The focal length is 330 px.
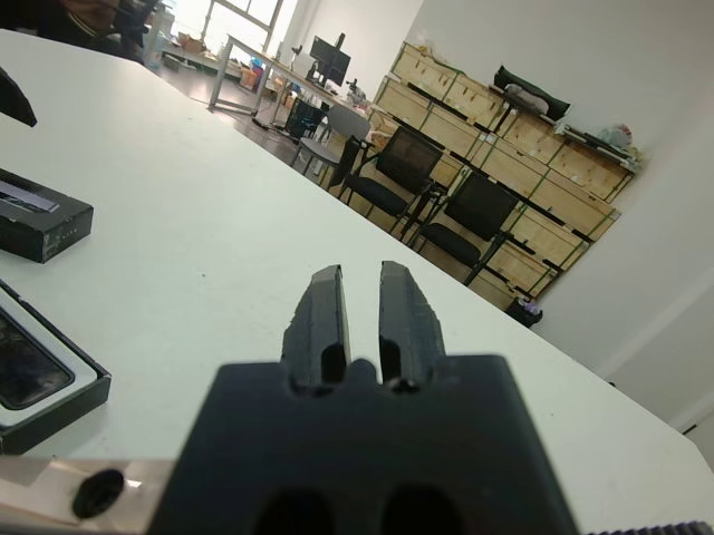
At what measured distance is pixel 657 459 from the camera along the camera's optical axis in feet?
1.488

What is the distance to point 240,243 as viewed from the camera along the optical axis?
1.207ft

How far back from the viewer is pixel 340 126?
2.776m

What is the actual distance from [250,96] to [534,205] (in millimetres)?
3822

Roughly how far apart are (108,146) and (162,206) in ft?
0.437

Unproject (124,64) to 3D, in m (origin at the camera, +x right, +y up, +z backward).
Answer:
(-0.523, 0.475, -0.693)

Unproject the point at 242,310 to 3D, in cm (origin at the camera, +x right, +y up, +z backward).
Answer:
(-10.9, -2.1, -28.5)

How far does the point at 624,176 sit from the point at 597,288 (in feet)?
3.092

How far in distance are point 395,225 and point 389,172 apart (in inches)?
20.44

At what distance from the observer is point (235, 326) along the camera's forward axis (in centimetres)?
26.6

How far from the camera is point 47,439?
150 mm

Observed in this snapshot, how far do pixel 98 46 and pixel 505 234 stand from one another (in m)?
3.095

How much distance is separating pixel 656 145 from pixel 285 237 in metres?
3.308

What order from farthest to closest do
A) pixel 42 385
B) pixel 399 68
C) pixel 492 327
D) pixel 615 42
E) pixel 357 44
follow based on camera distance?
pixel 357 44 → pixel 399 68 → pixel 615 42 → pixel 492 327 → pixel 42 385

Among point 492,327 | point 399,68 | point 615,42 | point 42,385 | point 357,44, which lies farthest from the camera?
point 357,44

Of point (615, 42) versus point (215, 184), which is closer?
point (215, 184)

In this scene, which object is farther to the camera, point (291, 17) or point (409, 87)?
point (291, 17)

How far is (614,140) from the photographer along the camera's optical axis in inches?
103.67

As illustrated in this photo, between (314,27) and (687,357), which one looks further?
(314,27)

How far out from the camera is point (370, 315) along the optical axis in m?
0.379

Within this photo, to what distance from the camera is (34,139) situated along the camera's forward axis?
32.9cm

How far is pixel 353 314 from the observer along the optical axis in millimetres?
363

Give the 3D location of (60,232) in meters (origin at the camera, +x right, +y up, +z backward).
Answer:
(-0.216, 0.038, -0.229)
